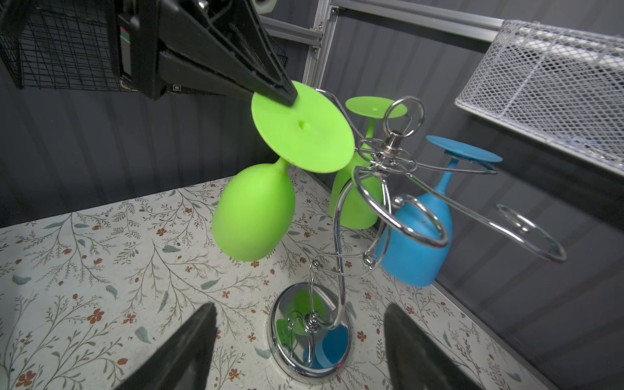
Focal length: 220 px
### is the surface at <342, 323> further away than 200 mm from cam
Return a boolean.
True

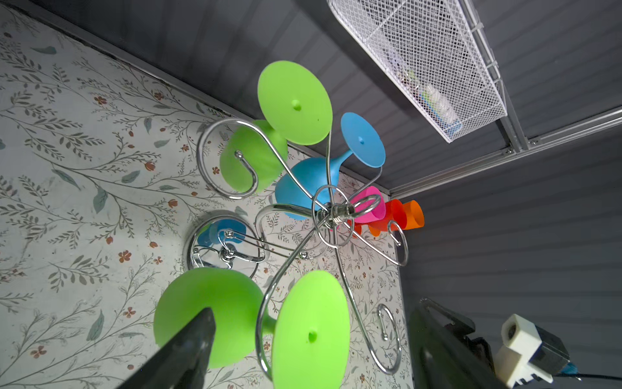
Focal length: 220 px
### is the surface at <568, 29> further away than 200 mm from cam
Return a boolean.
True

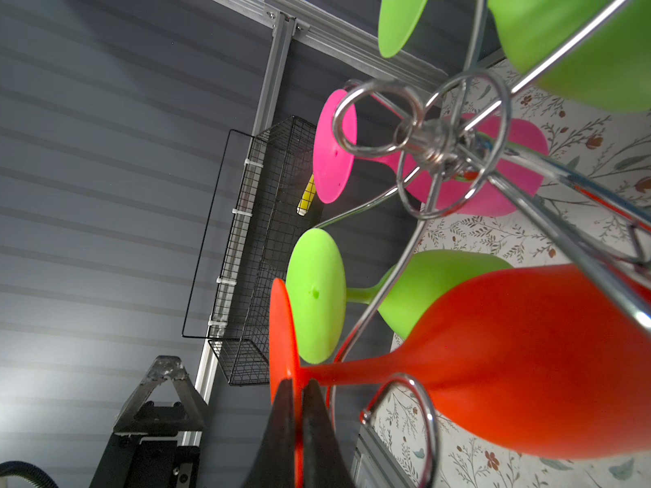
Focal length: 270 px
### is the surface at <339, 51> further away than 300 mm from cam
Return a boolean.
True

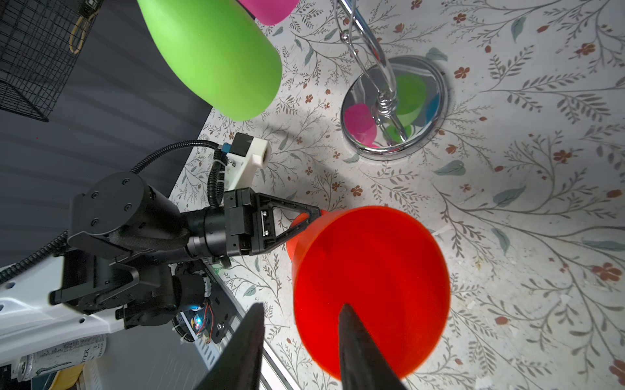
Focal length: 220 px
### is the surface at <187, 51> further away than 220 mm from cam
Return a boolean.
False

